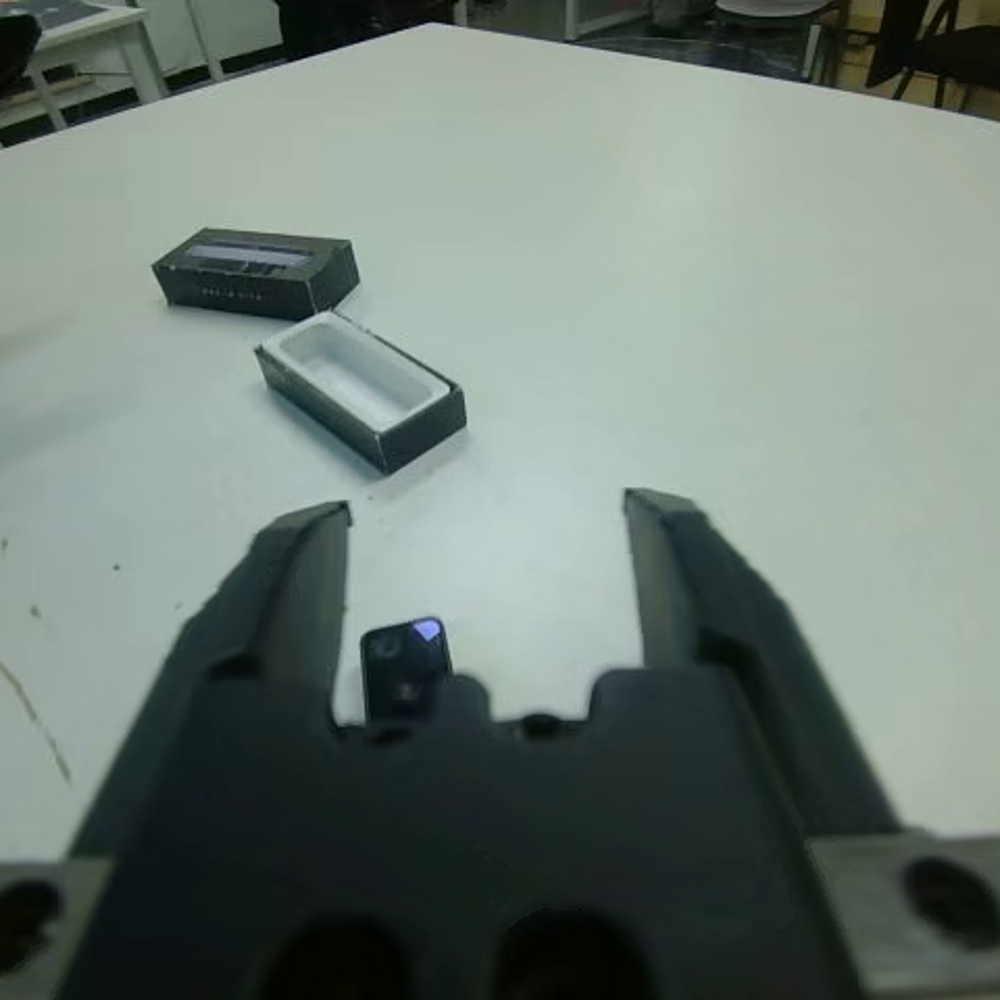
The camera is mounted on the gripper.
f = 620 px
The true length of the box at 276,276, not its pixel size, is 0.126 metres.
